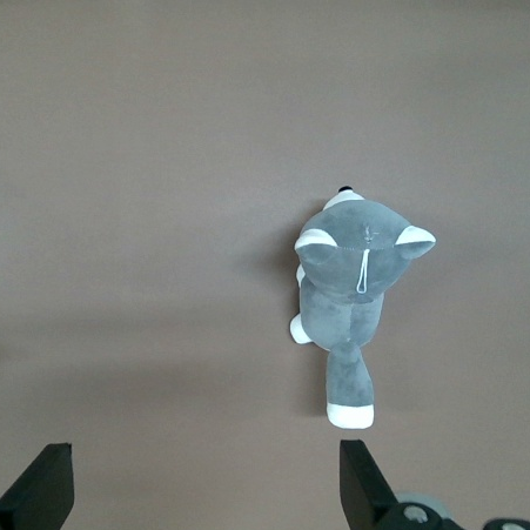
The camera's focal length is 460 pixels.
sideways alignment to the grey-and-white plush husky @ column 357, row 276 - 5.4 in to the right
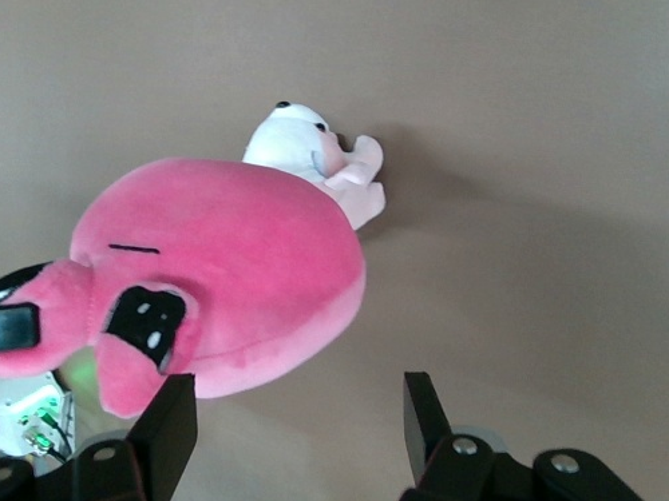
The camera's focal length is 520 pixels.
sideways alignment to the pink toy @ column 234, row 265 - 1.5 in to the left
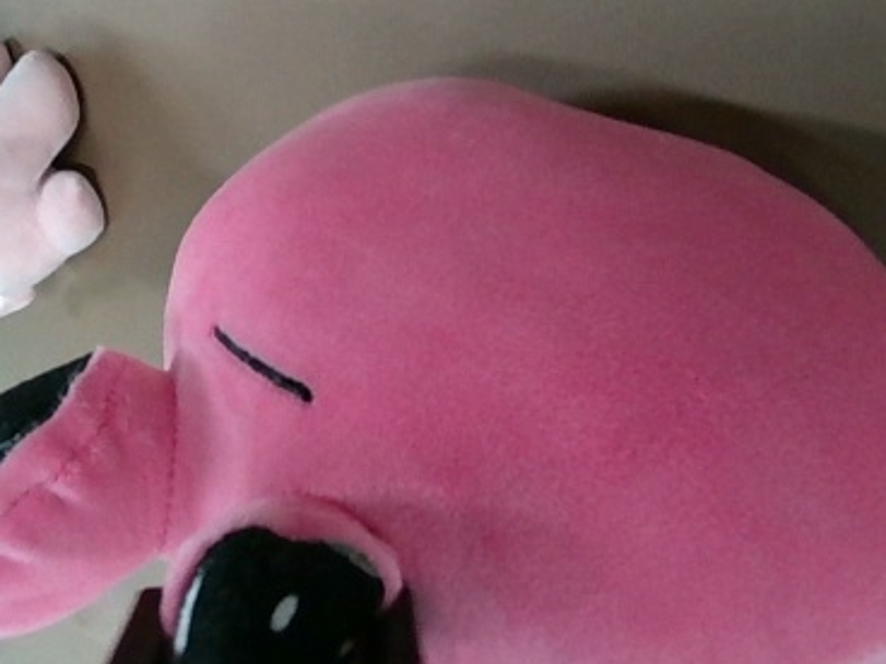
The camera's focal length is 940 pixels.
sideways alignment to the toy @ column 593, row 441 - 2.1 in to the right
